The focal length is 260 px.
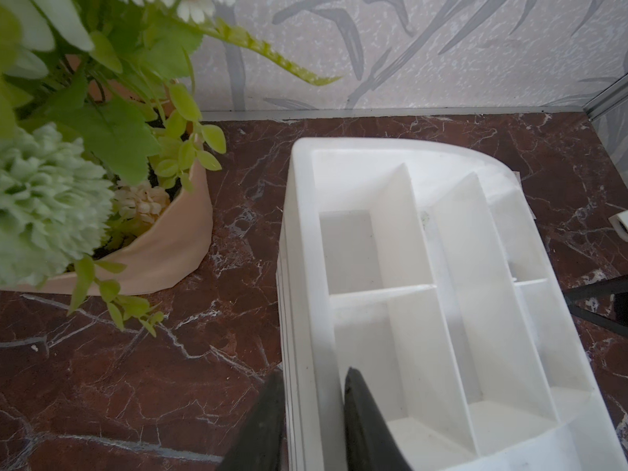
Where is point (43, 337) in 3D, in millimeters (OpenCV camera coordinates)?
(-312, 110, 303)

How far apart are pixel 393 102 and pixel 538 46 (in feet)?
0.840

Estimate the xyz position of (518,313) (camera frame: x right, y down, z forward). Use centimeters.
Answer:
(11.0, 3.9, 14.2)

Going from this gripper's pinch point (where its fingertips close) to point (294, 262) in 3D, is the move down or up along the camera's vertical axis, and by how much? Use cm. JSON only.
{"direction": "up", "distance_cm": 3.9}

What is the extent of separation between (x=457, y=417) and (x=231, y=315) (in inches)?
11.21

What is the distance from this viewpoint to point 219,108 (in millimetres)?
459

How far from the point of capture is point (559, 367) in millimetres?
161

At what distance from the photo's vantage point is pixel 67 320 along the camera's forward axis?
0.312m

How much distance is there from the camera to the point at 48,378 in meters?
0.292

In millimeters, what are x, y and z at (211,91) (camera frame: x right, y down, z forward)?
(-167, -219, 428)

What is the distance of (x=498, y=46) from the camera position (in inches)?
17.71

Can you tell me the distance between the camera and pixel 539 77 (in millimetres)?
528

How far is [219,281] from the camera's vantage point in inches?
13.93

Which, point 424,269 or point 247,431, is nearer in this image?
point 247,431

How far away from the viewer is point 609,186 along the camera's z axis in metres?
0.535

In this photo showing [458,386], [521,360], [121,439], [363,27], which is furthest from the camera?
[363,27]

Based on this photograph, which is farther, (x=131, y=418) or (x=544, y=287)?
(x=131, y=418)

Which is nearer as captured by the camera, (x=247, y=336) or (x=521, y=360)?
(x=521, y=360)

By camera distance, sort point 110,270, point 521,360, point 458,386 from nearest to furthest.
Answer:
1. point 458,386
2. point 521,360
3. point 110,270

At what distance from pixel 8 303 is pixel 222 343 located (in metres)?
0.249

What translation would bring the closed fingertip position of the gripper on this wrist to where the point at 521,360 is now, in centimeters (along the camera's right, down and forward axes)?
(10.9, 1.1, 4.3)

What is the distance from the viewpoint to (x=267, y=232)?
0.386m

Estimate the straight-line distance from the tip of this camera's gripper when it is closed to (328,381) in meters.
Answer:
0.015

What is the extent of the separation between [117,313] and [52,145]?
0.094 m

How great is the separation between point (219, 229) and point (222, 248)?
2.7cm

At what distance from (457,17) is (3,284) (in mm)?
547

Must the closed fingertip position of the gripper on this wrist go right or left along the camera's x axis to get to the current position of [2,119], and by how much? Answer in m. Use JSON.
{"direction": "left", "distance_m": 0.097}
